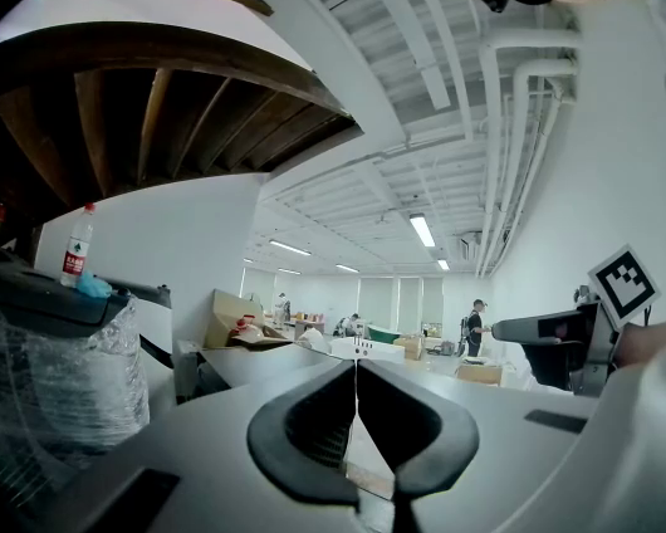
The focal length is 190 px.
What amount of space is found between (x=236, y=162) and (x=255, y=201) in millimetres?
520

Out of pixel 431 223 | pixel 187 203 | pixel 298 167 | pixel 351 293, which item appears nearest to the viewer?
pixel 187 203

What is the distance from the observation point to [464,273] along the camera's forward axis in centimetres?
452.5

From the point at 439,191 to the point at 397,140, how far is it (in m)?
1.20

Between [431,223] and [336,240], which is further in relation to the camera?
[336,240]

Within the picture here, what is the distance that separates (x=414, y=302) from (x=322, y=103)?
5.28m

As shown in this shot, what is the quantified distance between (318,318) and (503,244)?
4.97 m

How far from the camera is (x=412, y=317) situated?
16.677 ft

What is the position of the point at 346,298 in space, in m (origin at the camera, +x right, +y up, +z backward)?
(0.392, -0.975, -5.688)

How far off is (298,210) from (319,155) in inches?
67.90

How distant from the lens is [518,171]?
123.4cm

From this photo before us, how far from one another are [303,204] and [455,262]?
388.7cm

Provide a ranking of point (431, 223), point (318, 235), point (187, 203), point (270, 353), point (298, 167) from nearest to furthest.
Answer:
point (270, 353)
point (187, 203)
point (298, 167)
point (431, 223)
point (318, 235)

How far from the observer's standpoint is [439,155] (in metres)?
1.53

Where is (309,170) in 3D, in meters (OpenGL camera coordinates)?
(-0.238, 0.939, -1.750)

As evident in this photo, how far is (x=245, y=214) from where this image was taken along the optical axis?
6.211 ft

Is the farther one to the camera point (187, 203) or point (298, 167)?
point (298, 167)

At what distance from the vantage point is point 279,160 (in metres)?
1.88

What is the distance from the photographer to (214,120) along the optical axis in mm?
880

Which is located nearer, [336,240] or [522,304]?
[522,304]

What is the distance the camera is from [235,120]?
895 millimetres

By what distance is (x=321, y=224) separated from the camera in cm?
363.9

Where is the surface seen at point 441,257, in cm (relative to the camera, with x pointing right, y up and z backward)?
(265.7, 24.1, -420.9)
